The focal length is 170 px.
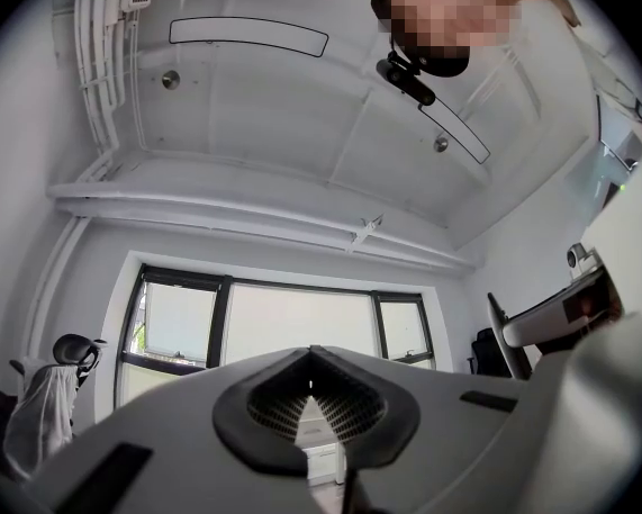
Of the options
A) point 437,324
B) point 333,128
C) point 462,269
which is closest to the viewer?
point 333,128

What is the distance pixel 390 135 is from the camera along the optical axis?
1.832 meters

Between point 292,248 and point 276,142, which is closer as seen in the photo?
point 292,248

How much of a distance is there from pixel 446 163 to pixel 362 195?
1.434 m

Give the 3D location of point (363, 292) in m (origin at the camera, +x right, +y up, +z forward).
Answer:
(0.527, -0.438, 2.031)

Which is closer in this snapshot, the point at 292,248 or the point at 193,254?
the point at 193,254

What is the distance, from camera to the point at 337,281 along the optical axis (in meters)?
1.731

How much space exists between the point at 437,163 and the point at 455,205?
44.81 inches

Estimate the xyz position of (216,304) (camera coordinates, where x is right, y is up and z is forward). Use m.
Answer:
(-0.943, -0.424, 1.335)

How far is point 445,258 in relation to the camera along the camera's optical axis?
199.0 cm

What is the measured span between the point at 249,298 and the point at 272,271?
0.400 meters

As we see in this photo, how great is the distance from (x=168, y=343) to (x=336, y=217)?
1879mm

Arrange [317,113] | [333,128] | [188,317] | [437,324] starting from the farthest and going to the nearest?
1. [437,324]
2. [333,128]
3. [317,113]
4. [188,317]

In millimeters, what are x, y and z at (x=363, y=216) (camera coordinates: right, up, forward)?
(545, 516, 2123)

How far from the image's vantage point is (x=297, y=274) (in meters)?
1.532

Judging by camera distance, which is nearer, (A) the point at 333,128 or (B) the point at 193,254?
(B) the point at 193,254

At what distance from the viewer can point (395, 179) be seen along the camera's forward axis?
2363 millimetres

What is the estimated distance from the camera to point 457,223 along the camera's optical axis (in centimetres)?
288.0

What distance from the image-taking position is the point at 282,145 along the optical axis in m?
1.860

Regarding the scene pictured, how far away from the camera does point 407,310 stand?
2.162 m

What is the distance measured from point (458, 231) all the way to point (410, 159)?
1800mm

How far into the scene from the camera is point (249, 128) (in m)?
1.621

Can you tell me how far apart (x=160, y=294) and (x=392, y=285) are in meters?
2.526
